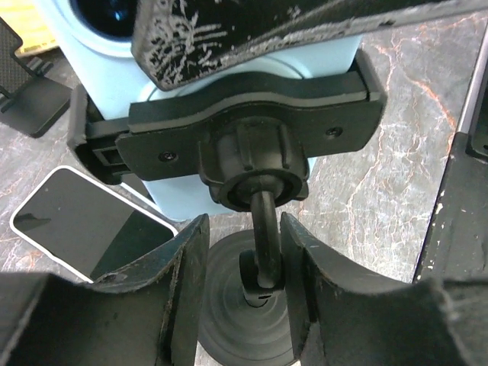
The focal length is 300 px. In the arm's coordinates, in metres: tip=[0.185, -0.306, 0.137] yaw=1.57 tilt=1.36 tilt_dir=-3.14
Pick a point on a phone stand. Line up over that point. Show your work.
Phone stand: at (34, 101)
Going straight down, the gripper lands at: (245, 221)
Gap right in the picture ≈ -0.242 m
Gap up in the picture ≈ 0.186 m
Picture right, in the arm's axes = (cos(yaw), sin(yaw)) = (cos(1.57), sin(1.57)) = (0.001, 1.000)
Picture up, in the arm's axes = (-sin(yaw), cos(yaw)) = (-1.000, 0.001)
Move = gap right · picture right + gap up · picture up = -0.242 · (0.001, 1.000) + 0.186 · (-1.000, 0.001) = (-0.186, -0.242) m
Goal = tip + move = (0.185, -0.306) + (-0.186, -0.242) = (-0.001, -0.548) m
Distance to move = √((-0.186)² + (-0.242)²) = 0.305 m
Lined up to begin with (within 0.02 m)? 0.305 ≥ 0.02, so no
